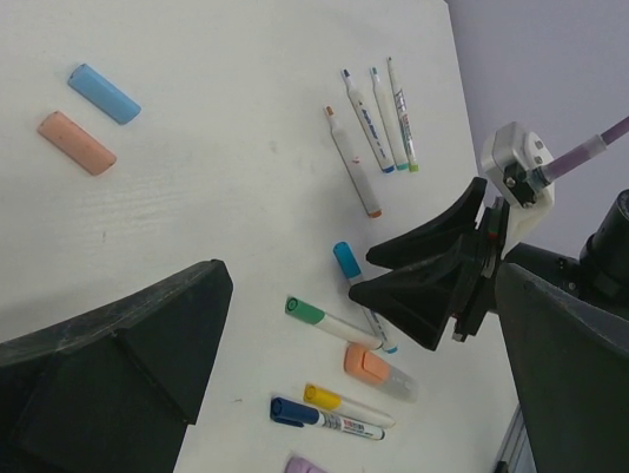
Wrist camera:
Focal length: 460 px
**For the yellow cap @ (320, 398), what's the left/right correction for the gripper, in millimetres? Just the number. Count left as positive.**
+34

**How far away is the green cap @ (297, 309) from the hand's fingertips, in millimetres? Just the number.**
183

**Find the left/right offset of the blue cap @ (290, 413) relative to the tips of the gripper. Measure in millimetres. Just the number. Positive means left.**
+50

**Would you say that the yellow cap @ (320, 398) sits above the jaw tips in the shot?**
no

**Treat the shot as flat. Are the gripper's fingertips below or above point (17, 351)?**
above

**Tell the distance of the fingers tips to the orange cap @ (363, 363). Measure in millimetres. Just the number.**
241

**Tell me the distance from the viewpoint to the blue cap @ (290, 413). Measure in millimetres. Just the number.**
296

